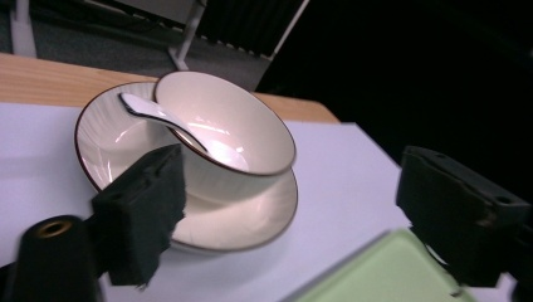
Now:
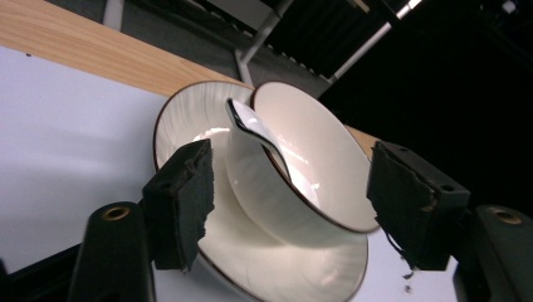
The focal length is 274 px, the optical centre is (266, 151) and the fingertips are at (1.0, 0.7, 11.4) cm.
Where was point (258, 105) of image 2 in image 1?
[161, 94]
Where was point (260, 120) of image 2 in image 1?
[157, 106]
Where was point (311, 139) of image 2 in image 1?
[227, 113]
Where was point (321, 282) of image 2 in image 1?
[258, 226]
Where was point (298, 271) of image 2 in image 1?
[238, 222]
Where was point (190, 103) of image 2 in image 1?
[108, 108]
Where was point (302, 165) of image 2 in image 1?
[223, 136]
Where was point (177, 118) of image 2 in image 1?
[98, 123]
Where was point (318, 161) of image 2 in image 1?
[238, 130]
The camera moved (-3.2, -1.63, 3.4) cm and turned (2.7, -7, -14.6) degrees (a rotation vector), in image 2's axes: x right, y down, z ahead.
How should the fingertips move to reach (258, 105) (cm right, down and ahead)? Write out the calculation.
In image 1: (161, 94)
Lens distortion: small
With the camera's turn undone = (161, 94) rotated by (-2.7, 7, 14.6) degrees = (213, 90)
Parallax in x = 213 − 258 = -45 px
Pixels from centre = 213 − 266 = -53 px
Depth = (focal length × move right − pixels from centre × move ahead) / parallax = (274 × (-3.2) − (-53) × 3.4) / (-45) = (-876.8 − (-180.2)) / (-45) = -696.6 / (-45) = 15.5 cm
Right of the camera = (x − centre x) × depth / focal length = (258 − 266) × 15.5 / 274 = -0.5 cm
Down from the camera = (y − centre y) × depth / focal length = (105 − 151) × 15.5 / 274 = -2.6 cm
From the fingertips = (right, down, depth) − fingertips = (-0.5, -2.6, 15.5) − (1.0, 0.7, 11.4) = (-1.5, -3.3, 4.1) cm
Between the fingers? no
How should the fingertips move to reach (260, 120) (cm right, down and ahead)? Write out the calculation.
In image 1: (157, 106)
Lens distortion: small
With the camera's turn undone = (157, 106) rotated by (-2.7, 7, 14.6) degrees = (207, 100)
Parallax in x = 207 − 260 = -53 px
Pixels from centre = 207 − 266 = -59 px
Depth = (focal length × move right − pixels from centre × move ahead) / parallax = (274 × (-3.2) − (-59) × 3.4) / (-53) = (-876.8 − (-200.6)) / (-53) = -676.2 / (-53) = 12.8 cm
Right of the camera = (x − centre x) × depth / focal length = (260 − 266) × 12.8 / 274 = -0.3 cm
Down from the camera = (y − centre y) × depth / focal length = (120 − 151) × 12.8 / 274 = -1.4 cm
From the fingertips = (right, down, depth) − fingertips = (-0.3, -1.4, 12.8) − (1.0, 0.7, 11.4) = (-1.3, -2.1, 1.4) cm
Between the fingers? no
